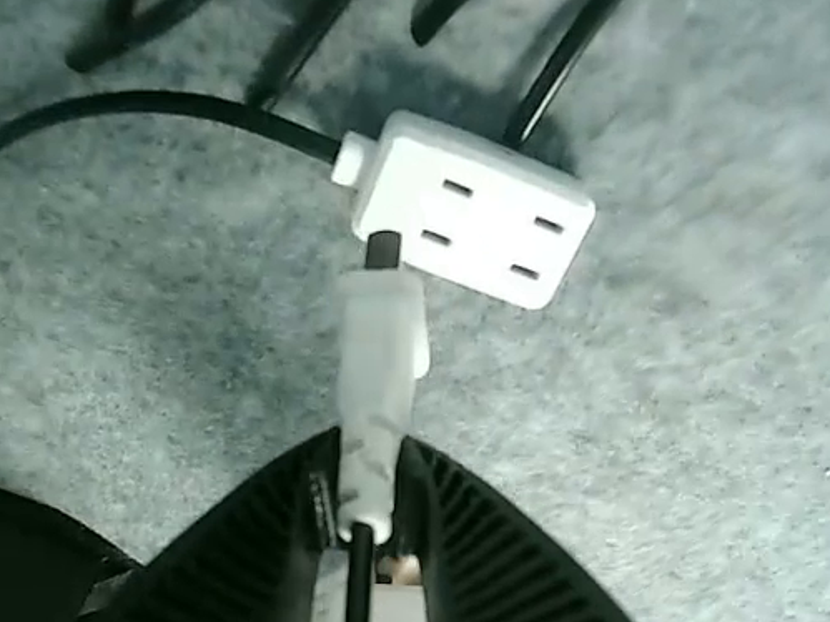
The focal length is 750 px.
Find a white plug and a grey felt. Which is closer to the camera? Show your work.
White plug: pixel (488, 218), depth: about 16.5 cm
Grey felt: pixel (107, 318), depth: about 20.1 cm
Depths: 16.5 < 20.1
Closer: white plug
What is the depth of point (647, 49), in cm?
15.9
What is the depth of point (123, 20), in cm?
15.7
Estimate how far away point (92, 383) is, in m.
0.214
